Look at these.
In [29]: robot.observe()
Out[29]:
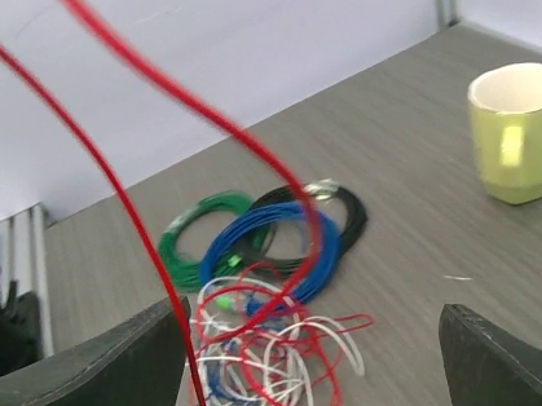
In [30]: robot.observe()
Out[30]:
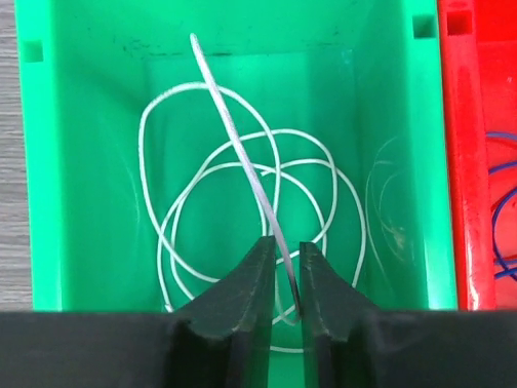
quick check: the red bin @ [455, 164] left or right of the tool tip right
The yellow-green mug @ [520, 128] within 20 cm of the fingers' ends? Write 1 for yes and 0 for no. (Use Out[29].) 0
